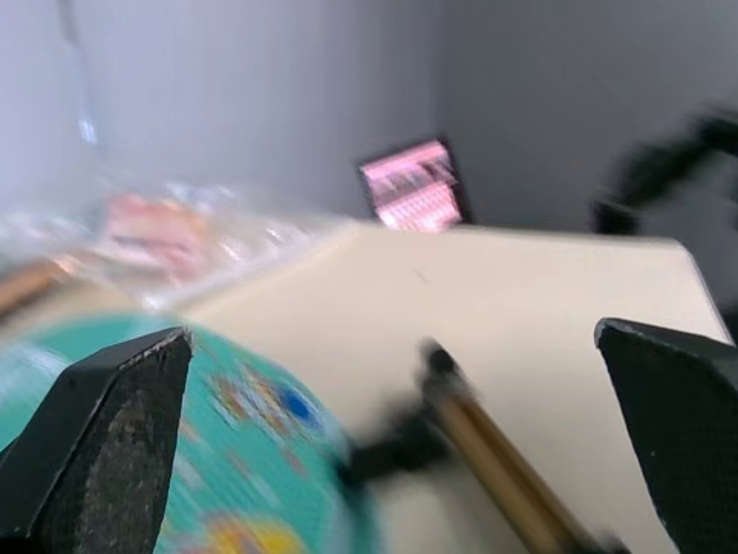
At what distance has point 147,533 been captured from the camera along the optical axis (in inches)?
3.10

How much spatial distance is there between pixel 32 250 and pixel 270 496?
1.770 feet

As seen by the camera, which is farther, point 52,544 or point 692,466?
point 692,466

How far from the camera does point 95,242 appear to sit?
615mm

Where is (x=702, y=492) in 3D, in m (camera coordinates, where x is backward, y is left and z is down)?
(-0.077, -0.042, 0.027)

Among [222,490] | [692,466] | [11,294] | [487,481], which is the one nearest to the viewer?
[692,466]

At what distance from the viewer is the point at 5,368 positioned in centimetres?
17.0

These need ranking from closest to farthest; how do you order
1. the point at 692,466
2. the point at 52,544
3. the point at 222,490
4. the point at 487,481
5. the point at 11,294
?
the point at 52,544, the point at 692,466, the point at 222,490, the point at 487,481, the point at 11,294

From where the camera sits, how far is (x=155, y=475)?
0.272 ft

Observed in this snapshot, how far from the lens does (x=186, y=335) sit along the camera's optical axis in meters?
0.099

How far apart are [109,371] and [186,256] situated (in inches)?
21.38

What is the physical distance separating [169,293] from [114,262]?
0.318 ft

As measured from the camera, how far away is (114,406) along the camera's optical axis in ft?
0.228

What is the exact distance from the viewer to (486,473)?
297mm

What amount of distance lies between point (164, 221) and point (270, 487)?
0.556 m

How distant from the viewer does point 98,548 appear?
0.213ft

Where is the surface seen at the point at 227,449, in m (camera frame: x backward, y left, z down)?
(-0.170, 0.041, 0.049)

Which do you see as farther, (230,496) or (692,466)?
(230,496)

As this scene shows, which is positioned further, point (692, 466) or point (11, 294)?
point (11, 294)

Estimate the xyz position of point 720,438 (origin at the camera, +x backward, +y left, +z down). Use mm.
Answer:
(-73, -42, 19)

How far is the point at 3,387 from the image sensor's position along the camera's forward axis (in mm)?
162

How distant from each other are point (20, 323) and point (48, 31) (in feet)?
1.649
